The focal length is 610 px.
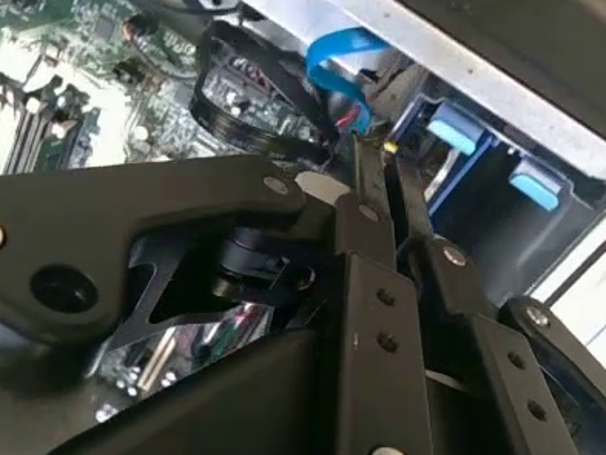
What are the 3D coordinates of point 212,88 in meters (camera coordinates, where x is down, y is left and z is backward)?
(-0.080, 0.052, -0.354)

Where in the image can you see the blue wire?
(318, 60)

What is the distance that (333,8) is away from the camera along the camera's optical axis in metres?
0.24

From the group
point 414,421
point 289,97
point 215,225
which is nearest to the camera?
point 414,421

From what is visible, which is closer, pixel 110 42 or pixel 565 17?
pixel 565 17

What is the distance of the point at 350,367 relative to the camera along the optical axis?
3.03 inches

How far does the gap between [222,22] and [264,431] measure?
296 millimetres

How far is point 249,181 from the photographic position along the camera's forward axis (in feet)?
0.37

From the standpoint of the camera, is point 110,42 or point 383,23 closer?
point 383,23

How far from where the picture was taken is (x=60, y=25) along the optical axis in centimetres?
36.7

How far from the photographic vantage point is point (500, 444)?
0.08 meters

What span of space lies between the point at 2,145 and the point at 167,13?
152 millimetres

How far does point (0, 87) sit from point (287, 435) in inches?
15.42

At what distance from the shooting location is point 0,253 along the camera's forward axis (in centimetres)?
7.3

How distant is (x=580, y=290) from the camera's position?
0.37m

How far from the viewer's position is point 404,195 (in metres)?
0.14

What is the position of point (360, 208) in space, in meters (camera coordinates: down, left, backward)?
(-0.004, -0.012, -0.125)

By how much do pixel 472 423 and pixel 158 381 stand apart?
41.1 centimetres
